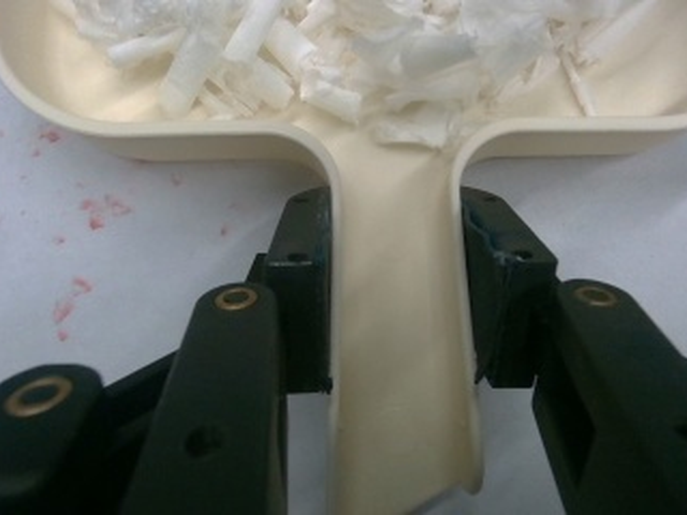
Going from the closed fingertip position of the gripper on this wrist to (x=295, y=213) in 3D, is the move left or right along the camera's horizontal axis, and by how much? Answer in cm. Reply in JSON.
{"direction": "left", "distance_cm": 1.9}

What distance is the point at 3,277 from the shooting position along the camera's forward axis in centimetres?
11.7

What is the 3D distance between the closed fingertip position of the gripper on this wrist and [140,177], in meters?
0.065

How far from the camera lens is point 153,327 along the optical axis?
11.2 cm

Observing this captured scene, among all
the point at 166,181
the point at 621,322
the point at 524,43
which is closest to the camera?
the point at 621,322

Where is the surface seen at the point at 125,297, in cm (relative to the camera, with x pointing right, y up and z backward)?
(-5.2, -1.0, -11.4)

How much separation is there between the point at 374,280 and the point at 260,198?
1.48 inches

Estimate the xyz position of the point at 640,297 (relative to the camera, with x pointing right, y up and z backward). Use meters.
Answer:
(0.070, -0.009, -0.106)

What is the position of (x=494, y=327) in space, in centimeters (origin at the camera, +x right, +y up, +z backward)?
(2.4, -1.1, -7.4)

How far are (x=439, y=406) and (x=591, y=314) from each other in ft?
0.136

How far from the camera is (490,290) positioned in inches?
2.95

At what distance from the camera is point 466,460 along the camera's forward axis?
88 millimetres

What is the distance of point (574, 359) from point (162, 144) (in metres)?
0.084

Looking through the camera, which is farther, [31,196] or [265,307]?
[31,196]

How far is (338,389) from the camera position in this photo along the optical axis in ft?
0.304

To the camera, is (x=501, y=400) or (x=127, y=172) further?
(x=127, y=172)

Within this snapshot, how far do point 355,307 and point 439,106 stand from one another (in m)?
0.046

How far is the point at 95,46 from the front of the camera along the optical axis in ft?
0.357

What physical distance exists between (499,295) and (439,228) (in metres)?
0.029

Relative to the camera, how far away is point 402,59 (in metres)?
0.092

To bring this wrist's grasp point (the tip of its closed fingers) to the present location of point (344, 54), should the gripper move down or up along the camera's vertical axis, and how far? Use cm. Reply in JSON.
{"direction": "up", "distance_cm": 3.9}

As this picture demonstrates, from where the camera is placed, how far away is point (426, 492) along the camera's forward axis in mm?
92

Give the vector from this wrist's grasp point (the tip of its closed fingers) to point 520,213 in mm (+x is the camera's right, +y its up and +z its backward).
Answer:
(32, 6, -1)

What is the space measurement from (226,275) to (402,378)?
0.049 metres

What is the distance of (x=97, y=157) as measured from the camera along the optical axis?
4.80 inches

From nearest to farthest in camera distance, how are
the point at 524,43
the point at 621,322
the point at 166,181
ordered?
the point at 621,322 → the point at 524,43 → the point at 166,181
